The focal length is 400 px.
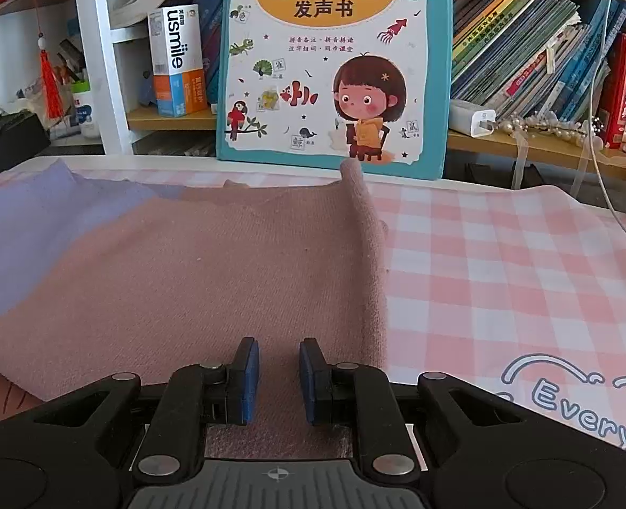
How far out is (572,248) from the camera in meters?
0.26

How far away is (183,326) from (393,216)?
19.8cm

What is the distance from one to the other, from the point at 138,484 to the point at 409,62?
1.270 ft

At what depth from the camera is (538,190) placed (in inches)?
12.76

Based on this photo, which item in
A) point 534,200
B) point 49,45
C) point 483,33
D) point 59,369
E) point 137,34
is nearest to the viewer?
point 59,369

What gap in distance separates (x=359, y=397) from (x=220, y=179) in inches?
13.24

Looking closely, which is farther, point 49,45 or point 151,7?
point 49,45

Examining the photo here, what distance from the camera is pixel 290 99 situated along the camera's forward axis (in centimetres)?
38.8

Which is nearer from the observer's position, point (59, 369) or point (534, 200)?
point (59, 369)

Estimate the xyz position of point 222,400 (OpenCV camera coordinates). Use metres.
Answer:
(-0.021, 0.035, 0.088)

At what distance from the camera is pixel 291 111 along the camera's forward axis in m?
0.39

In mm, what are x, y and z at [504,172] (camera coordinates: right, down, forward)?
(204, -86, 383)

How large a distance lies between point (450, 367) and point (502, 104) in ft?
1.11

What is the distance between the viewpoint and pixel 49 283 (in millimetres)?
191

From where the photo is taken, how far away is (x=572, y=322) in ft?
0.66

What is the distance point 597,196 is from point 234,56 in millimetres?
409

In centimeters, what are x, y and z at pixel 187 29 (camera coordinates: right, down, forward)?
(-14.9, -27.8, 41.6)

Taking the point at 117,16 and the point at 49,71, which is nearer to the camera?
the point at 117,16

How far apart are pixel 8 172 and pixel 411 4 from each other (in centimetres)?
60.9

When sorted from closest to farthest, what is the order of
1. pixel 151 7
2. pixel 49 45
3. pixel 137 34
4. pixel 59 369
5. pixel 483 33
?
pixel 59 369 → pixel 483 33 → pixel 151 7 → pixel 137 34 → pixel 49 45

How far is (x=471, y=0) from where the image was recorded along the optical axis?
34.7 cm

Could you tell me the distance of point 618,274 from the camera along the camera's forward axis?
0.758ft

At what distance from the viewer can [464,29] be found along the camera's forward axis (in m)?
0.35
